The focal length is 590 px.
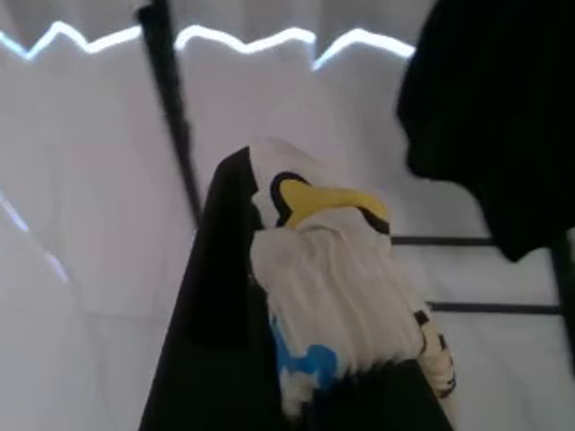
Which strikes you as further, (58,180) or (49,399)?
(58,180)

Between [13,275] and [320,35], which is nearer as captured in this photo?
[13,275]

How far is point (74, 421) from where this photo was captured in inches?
43.15

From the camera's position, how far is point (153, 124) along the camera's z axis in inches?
54.30

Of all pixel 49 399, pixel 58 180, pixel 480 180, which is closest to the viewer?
pixel 480 180

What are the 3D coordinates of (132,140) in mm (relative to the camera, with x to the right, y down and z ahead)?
(-374, -178, 1360)

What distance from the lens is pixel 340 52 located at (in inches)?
59.35

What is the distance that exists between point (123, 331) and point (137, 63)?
0.689m

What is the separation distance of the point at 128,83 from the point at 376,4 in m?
0.641

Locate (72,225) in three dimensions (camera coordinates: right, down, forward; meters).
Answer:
(-0.482, 0.024, 1.259)

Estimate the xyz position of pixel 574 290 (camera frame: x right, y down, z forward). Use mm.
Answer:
(570, 148, 1261)

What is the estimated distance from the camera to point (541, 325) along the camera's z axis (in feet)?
4.097

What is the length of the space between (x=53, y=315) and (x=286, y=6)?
0.905 m

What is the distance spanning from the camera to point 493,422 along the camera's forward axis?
1166mm

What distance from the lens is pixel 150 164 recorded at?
133.8 centimetres

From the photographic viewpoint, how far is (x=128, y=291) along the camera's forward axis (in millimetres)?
1209

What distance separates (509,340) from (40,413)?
0.935m

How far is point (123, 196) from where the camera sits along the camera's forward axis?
1297 millimetres

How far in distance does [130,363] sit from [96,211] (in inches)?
13.85

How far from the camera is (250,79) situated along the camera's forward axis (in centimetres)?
146.0

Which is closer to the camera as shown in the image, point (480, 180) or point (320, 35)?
point (480, 180)

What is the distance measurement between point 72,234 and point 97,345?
0.258 m

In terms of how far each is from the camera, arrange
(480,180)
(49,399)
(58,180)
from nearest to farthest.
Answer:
(480,180) < (49,399) < (58,180)
